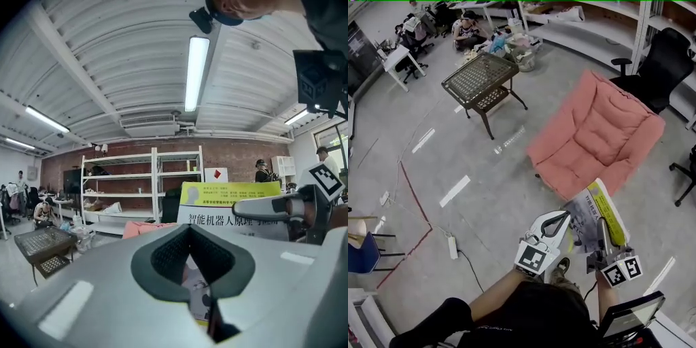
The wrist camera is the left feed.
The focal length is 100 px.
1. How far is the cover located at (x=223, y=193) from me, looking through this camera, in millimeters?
152 millimeters.
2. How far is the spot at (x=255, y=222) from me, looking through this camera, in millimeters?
110 millimeters.
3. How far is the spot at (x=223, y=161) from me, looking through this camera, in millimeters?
2697 millimeters.
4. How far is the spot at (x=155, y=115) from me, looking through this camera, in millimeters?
2036 millimeters.
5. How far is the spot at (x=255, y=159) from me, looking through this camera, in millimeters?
2619 millimeters.
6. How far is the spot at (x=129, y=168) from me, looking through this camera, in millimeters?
2790 millimeters.
